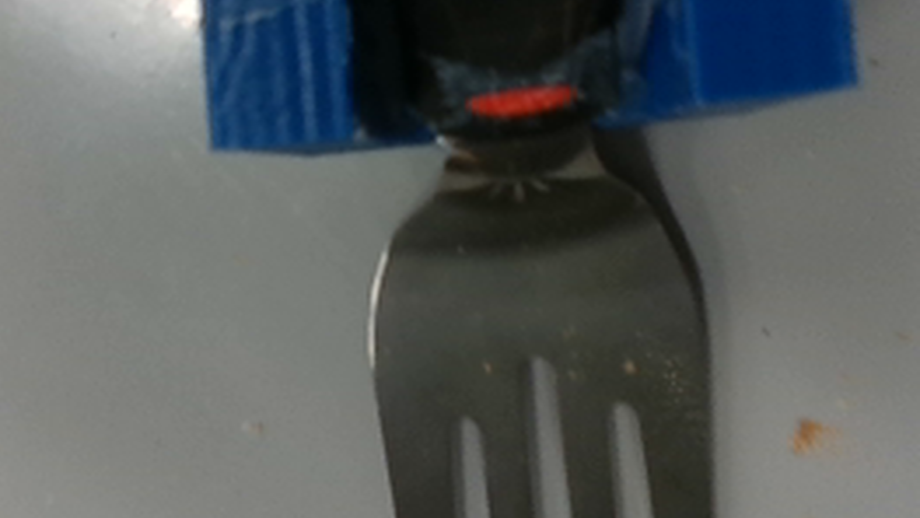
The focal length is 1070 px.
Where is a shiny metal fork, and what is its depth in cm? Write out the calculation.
Position in the image: (536, 257)
Endpoints: (376, 365), (704, 356)
Apparent span = √((704 − 376)² + (365 − 356)²) = 328 px
Physical span ≈ 4.3 cm
Distance from the camera = focal length × physical span / apparent span = 1070 × 4.3 / 328 = 14.0 cm
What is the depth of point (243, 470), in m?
0.151
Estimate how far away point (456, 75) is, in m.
0.094
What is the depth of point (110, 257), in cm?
14.3
